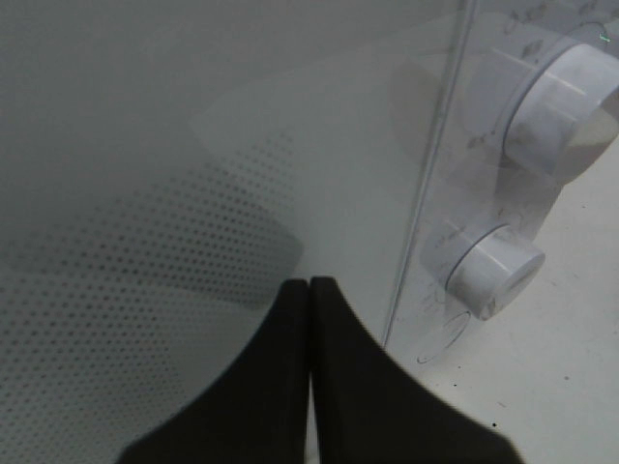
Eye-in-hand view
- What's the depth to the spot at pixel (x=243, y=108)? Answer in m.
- about 0.091 m
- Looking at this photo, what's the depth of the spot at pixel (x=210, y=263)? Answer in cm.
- about 10.8 cm
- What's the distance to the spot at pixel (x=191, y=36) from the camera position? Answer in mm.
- about 77 mm
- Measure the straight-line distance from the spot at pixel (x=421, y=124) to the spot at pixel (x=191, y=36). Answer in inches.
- about 2.8 in
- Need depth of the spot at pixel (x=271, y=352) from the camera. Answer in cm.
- about 8.3 cm
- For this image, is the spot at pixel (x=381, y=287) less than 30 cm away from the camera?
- yes
